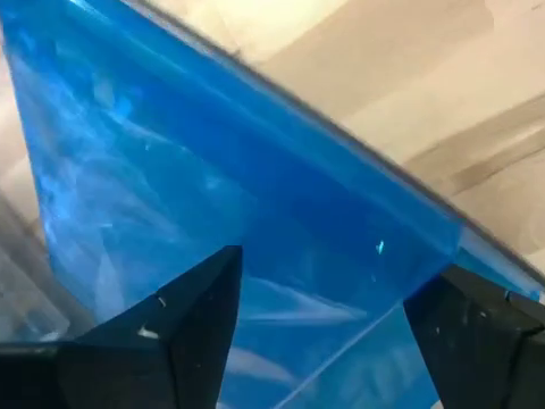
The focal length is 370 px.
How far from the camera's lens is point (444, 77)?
0.146 metres

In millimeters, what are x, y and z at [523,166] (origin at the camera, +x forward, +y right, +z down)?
(140, 100, -15)

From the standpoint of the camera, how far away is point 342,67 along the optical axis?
0.161m

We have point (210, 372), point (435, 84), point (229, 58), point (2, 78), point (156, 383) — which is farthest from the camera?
point (2, 78)

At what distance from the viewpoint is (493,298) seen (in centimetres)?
6.8

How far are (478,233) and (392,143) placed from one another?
2.06 inches

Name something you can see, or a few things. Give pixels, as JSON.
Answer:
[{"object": "blue jewel case", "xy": [215, 193]}]

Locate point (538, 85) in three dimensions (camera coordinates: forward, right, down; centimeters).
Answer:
(13.5, 10.3, -4.6)

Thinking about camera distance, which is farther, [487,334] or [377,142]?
[377,142]

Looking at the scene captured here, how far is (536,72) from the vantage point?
13.5 cm

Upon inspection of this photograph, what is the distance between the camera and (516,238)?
14.4cm

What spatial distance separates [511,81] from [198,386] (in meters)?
0.152

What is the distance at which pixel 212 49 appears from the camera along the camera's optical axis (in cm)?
18.2

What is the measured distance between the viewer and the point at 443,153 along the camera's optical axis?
15.0 cm

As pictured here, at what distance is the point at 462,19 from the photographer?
0.464ft

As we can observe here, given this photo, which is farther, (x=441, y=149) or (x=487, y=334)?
(x=441, y=149)

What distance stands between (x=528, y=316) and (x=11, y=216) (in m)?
0.288

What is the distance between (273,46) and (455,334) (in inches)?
5.70
